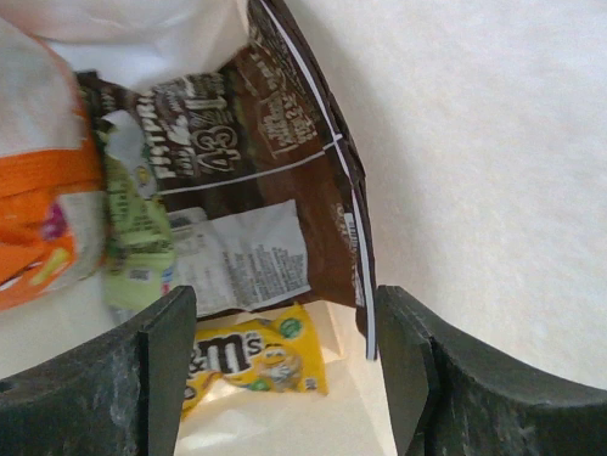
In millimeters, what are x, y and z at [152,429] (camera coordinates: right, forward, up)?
(-33, 104, -44)

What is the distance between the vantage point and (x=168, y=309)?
11.9cm

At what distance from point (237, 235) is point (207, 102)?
0.08 metres

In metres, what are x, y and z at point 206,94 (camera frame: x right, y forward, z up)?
(-0.060, 0.297, 0.083)

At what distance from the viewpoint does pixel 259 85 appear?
28.9 cm

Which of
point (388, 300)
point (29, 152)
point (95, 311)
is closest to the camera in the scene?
point (388, 300)

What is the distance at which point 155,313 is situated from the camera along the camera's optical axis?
116 millimetres

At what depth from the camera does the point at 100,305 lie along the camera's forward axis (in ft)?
0.92

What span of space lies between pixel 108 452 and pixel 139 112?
9.05 inches

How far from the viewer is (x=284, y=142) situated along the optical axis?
29.3 cm

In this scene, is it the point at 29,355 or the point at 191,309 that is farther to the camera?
the point at 29,355

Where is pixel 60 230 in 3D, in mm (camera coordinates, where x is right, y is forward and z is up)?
(-101, 199, -1)

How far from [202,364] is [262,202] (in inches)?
4.34

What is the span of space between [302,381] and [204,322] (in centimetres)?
7.4

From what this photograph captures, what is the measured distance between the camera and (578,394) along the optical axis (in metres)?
0.06

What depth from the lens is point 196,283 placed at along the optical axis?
29.7 cm

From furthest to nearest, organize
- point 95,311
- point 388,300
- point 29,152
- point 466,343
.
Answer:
point 95,311 → point 29,152 → point 388,300 → point 466,343

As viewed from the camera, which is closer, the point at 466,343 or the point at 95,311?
the point at 466,343

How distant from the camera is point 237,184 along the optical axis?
0.30m

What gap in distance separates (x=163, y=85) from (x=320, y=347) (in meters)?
0.20

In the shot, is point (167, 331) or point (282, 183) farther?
point (282, 183)

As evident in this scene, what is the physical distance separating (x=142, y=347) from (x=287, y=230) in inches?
8.10

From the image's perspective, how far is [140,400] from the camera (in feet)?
0.32
